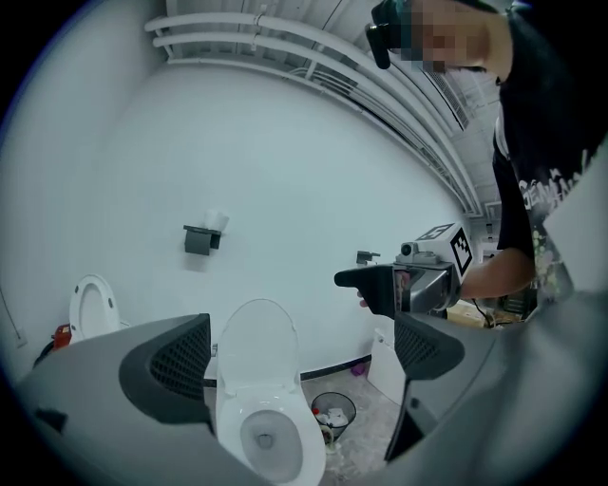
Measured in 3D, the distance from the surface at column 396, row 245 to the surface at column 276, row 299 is 123cm.
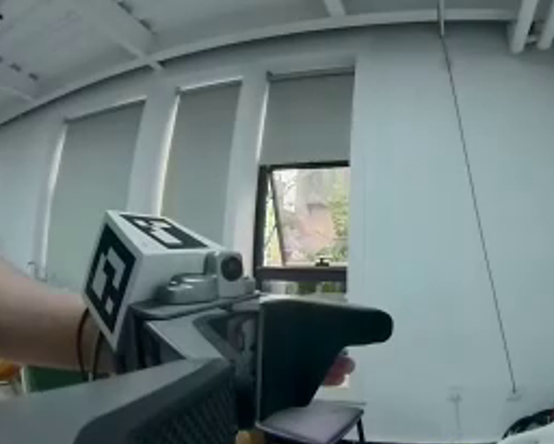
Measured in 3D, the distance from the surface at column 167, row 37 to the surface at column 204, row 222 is 163cm.
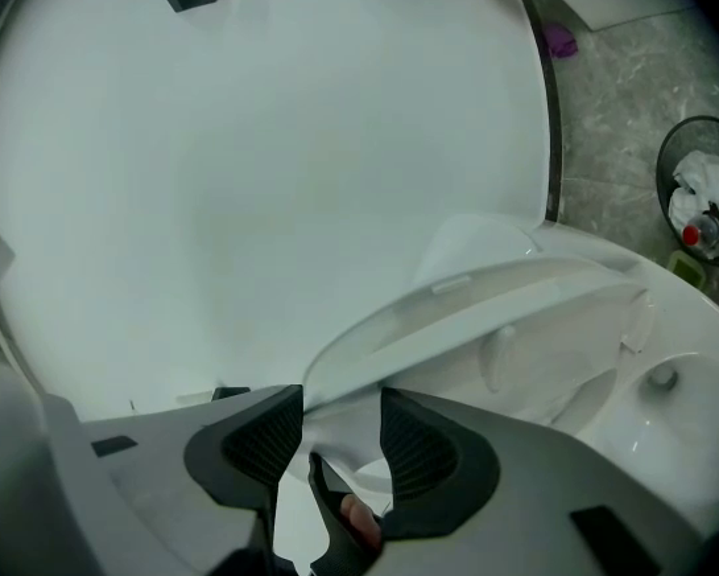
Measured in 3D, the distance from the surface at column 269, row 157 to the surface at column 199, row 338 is 44cm.
